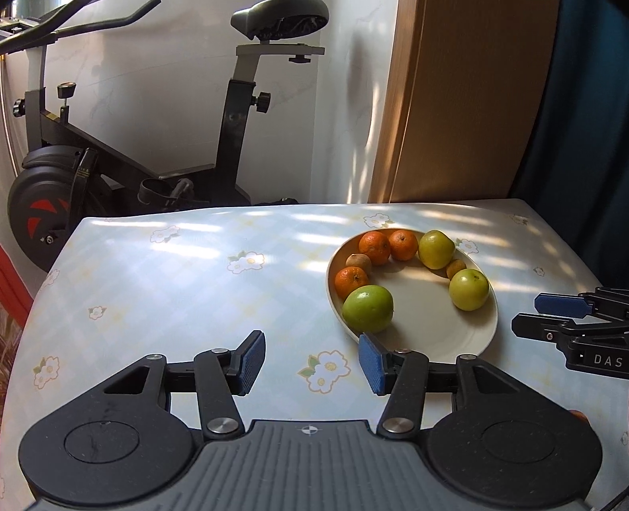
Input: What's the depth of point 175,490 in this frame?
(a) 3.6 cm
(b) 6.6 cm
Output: (a) 3.6 cm
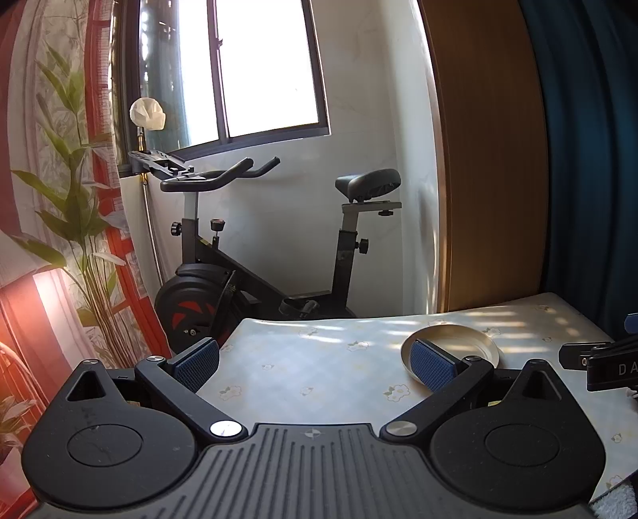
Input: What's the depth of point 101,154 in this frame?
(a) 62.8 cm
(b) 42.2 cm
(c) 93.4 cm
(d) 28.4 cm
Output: (a) 62.8 cm
